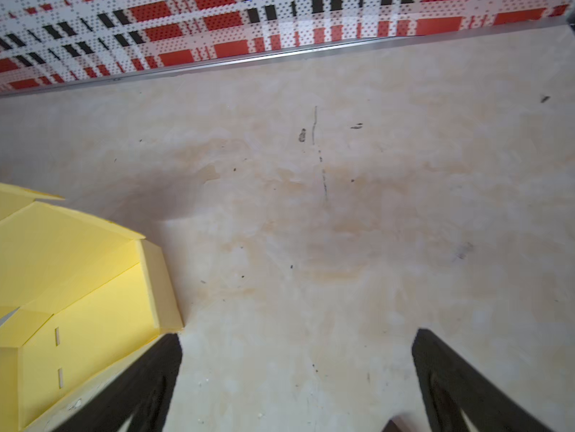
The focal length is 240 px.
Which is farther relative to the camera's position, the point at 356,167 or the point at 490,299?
the point at 356,167

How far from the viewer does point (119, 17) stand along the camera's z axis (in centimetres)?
41.7

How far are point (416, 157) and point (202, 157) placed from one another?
0.292 metres

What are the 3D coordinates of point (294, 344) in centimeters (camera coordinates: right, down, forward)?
(0.8, 12.2, 24.9)

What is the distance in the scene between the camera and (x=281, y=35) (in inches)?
16.86

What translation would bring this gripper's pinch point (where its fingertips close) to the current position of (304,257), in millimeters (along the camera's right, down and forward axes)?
(18, -4, 183)

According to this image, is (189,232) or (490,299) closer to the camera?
(490,299)

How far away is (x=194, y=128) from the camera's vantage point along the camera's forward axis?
0.382 meters

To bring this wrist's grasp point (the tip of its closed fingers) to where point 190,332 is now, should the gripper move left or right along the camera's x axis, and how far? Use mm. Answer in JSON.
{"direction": "left", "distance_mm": 109}

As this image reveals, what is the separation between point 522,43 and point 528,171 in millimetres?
201

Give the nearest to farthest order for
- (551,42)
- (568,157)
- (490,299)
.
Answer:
1. (490,299)
2. (568,157)
3. (551,42)

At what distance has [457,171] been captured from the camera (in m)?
0.280

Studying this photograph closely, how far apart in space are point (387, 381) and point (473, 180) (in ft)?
0.735

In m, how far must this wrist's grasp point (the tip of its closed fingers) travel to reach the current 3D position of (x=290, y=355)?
0.172

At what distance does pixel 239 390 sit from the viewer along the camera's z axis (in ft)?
0.800

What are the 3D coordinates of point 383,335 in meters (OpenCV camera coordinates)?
(0.094, 0.109, 0.237)

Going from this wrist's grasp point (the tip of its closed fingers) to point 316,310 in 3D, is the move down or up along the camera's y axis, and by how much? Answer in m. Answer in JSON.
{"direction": "down", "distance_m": 0.044}

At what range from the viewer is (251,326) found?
263mm

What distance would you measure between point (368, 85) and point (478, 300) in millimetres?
291

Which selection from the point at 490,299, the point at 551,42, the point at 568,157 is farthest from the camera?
the point at 551,42

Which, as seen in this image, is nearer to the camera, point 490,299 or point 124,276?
point 490,299

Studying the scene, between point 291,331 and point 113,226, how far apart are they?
0.204 metres

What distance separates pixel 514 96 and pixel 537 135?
0.060m

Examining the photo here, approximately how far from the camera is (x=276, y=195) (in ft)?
1.028

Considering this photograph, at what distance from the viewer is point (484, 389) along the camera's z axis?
0.215ft

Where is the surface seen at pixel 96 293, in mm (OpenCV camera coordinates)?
(-238, 90, 311)

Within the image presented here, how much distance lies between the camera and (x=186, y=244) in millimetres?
312
